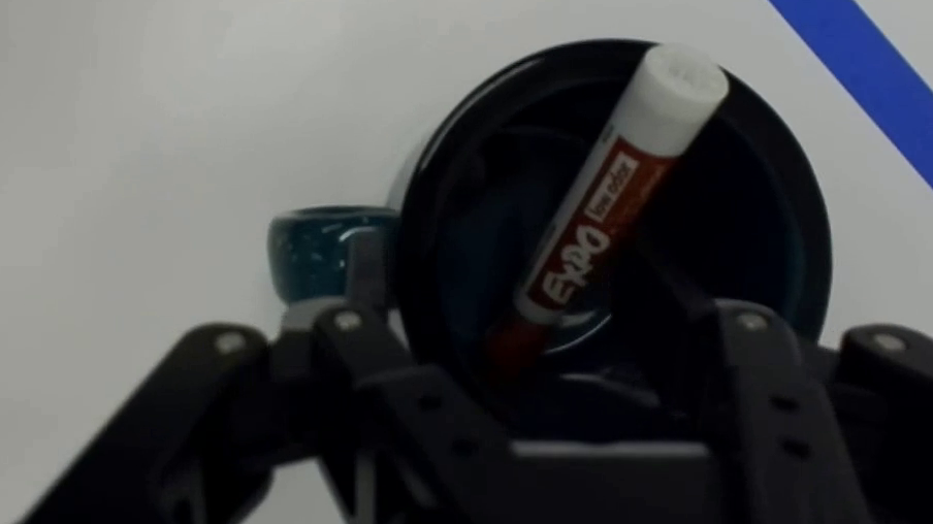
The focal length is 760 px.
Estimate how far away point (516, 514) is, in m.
0.075
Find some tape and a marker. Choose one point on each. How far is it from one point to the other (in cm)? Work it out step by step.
Tape: at (835, 26), depth ~ 26.7 cm
Marker: at (599, 207), depth ~ 17.7 cm
Difference across the image ~ 12.8 cm
Depth difference = 26.7 - 17.7 = 9.0 cm
Straight-line distance = sqrt(difference across the image**2 + depth difference**2) = sqrt(12.8**2 + 9.0**2) = 15.6 cm
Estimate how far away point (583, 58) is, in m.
0.180
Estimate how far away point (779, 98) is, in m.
0.267
